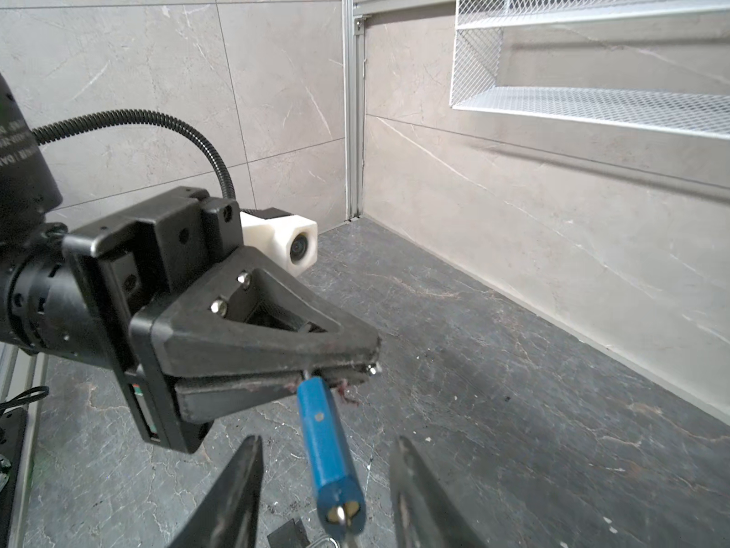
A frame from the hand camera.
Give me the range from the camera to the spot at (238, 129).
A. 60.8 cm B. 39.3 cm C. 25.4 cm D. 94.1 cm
A. 60.8 cm

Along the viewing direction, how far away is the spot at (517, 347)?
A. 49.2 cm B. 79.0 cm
A. 49.2 cm

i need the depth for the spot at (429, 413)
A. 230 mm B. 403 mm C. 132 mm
B. 403 mm

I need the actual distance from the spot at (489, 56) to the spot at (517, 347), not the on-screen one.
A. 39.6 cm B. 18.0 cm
A. 39.6 cm

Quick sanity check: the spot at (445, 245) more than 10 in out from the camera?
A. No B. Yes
B. Yes

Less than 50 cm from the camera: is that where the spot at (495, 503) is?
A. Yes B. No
A. Yes

